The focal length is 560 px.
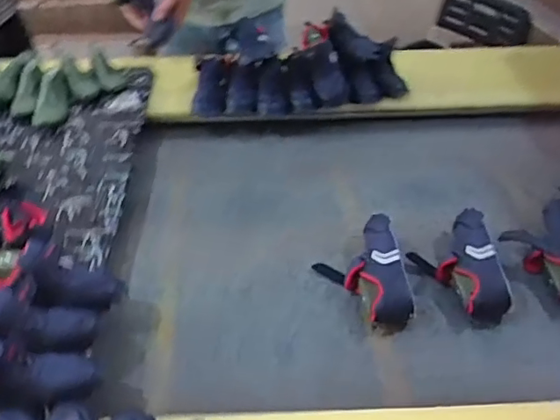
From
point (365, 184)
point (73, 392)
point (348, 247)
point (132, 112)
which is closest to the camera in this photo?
point (73, 392)

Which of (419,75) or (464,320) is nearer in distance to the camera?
(464,320)

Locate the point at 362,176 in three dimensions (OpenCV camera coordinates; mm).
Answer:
(175, -72, 1181)

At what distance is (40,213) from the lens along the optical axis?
38.43 inches

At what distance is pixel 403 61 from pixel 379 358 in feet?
2.715

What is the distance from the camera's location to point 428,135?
1.275 m

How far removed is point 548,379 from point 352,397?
0.303 meters

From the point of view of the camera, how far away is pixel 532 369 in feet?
2.822

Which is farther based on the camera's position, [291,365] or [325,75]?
[325,75]

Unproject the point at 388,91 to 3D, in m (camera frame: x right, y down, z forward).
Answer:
(0.273, -0.299, 1.411)

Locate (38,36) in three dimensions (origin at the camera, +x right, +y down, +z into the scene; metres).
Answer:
(-1.139, -0.818, 2.631)

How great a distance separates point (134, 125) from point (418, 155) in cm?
64.7

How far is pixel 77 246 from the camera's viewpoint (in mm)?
981

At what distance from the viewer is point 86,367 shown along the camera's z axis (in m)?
0.769

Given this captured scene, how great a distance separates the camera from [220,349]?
0.860m

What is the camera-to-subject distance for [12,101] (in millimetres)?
1277

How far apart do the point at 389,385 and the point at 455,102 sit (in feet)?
3.115

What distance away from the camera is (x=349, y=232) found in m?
1.105

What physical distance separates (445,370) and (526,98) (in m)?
1.025

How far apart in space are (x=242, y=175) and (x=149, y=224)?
0.223 m

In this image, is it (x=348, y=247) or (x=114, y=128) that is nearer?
(x=348, y=247)

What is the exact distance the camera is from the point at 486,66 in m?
1.526

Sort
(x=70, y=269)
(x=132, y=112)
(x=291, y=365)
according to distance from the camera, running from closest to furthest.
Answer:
(x=291, y=365) < (x=70, y=269) < (x=132, y=112)
